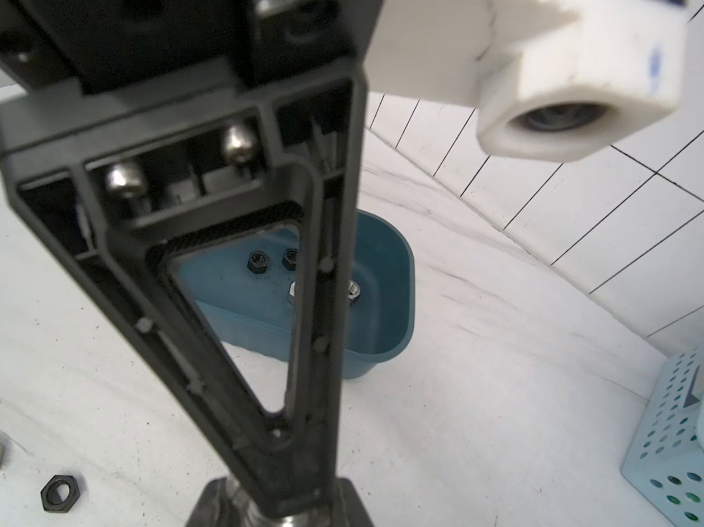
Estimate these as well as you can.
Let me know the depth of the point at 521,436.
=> 0.389m
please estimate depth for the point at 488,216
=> 0.617m
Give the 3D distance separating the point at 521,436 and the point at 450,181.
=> 0.362m
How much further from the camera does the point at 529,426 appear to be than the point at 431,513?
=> 0.089m
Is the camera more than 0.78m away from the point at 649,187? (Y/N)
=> N
